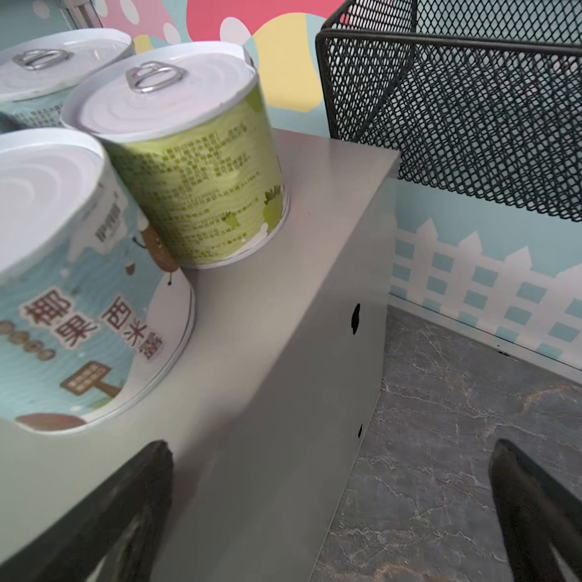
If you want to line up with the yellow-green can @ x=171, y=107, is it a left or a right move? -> left
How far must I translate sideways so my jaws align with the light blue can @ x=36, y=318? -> left: 7.0 centimetres
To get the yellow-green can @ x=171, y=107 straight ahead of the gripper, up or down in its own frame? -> up
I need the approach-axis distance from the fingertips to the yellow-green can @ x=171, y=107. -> 6.8 centimetres
